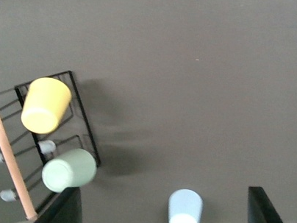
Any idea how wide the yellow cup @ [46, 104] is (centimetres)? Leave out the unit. 7.0
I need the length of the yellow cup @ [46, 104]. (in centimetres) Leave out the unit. 10.8
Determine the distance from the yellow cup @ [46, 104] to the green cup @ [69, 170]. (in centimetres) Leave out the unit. 12.2
